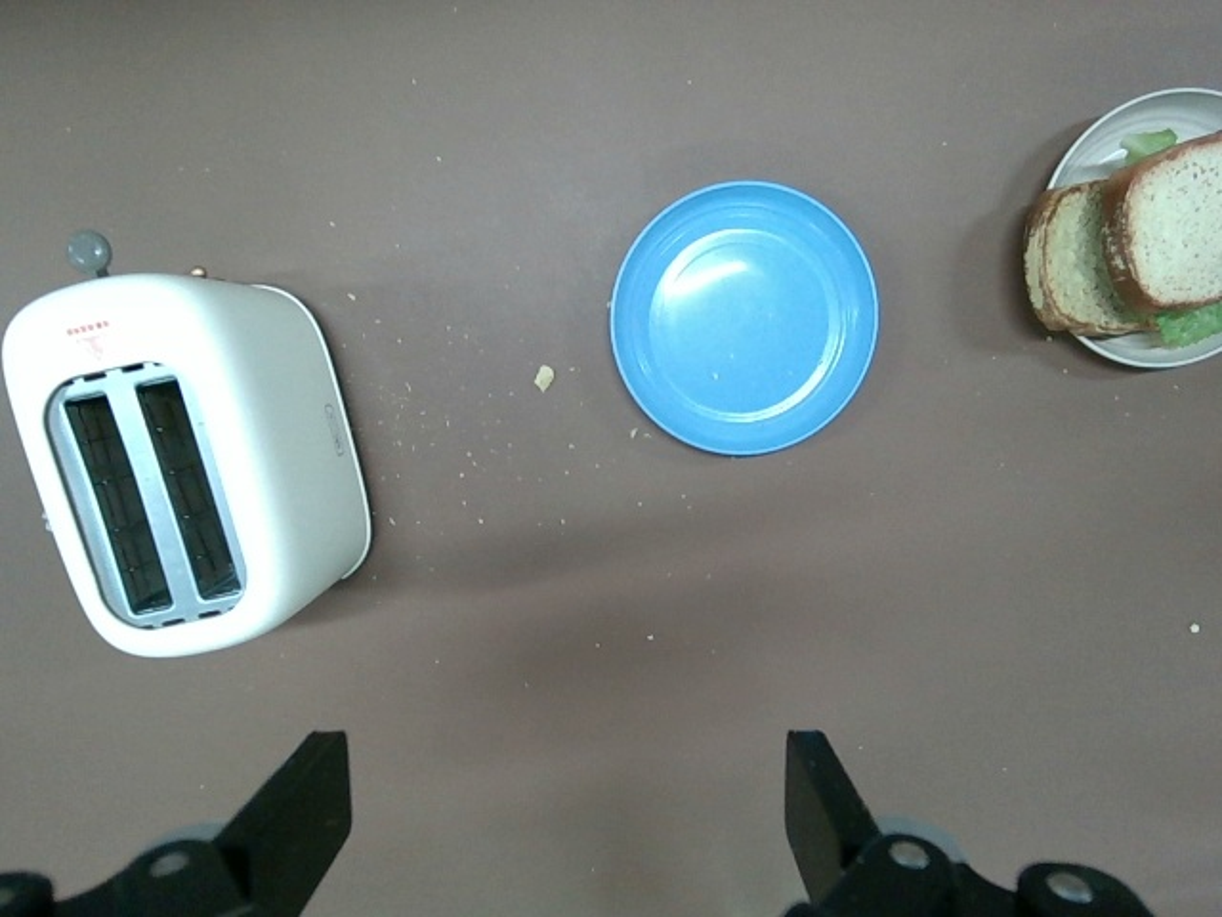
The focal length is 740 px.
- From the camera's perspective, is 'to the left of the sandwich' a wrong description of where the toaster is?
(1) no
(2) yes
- 1
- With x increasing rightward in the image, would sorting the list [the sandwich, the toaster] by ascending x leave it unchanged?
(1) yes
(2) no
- 2
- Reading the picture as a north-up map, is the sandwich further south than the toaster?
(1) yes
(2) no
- 2
